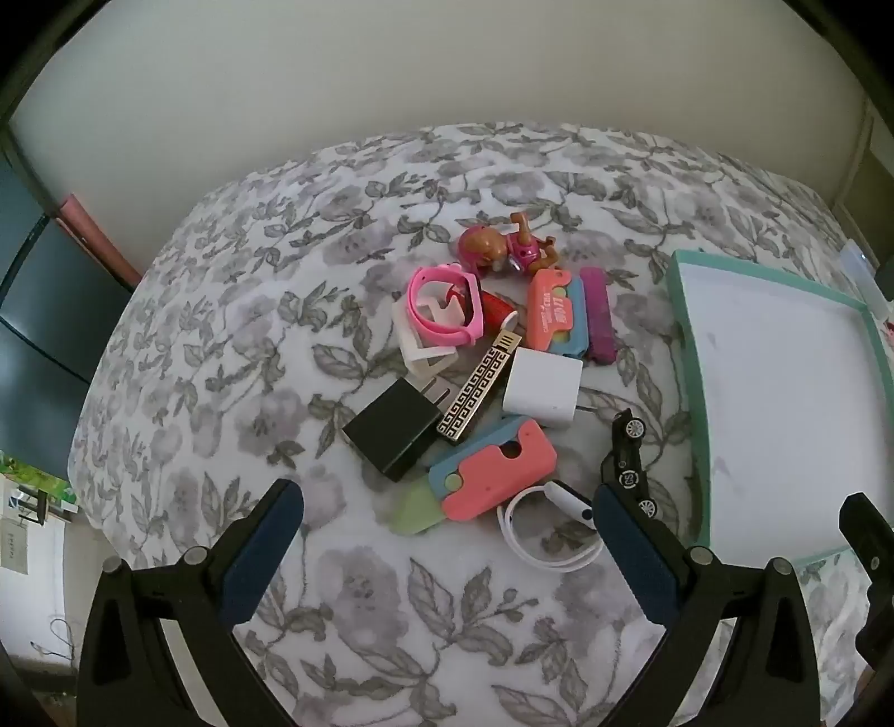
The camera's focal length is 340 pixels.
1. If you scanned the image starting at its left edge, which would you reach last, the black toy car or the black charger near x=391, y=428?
the black toy car
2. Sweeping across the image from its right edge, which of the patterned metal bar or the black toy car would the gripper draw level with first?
the black toy car
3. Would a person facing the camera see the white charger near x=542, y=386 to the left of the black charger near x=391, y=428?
yes
